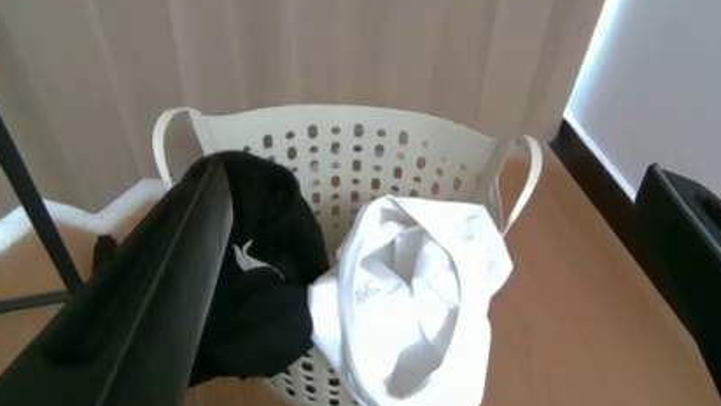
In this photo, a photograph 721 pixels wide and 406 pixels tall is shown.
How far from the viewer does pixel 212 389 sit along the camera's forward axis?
878 millimetres

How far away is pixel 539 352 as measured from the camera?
944 millimetres

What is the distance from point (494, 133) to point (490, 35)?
0.26 meters

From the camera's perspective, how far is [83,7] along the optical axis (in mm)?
902

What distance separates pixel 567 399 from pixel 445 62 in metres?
0.66

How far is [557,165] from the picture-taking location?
1.31 meters

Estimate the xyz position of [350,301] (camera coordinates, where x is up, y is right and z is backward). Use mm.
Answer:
(-97, -8, -559)

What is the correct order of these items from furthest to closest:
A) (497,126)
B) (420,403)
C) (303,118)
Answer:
(497,126) → (303,118) → (420,403)

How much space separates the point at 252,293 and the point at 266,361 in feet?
0.24

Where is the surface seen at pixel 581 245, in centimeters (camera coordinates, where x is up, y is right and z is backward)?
(-8.7, 44.9, -112.5)

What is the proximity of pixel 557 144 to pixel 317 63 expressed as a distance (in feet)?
2.04

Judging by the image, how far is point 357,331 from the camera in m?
0.55

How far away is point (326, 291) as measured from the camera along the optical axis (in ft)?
1.89

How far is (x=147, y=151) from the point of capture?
1112 millimetres

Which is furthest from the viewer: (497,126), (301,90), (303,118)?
(497,126)

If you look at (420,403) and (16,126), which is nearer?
(420,403)

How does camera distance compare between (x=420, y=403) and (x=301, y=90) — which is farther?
(x=301, y=90)

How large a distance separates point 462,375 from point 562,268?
24.87 inches

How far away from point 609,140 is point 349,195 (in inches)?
23.26

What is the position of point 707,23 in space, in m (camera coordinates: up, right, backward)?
(0.287, 0.555, -0.876)

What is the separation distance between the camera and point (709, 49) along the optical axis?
2.887 ft

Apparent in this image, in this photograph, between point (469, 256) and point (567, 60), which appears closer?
point (469, 256)

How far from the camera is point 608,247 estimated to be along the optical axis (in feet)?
3.70
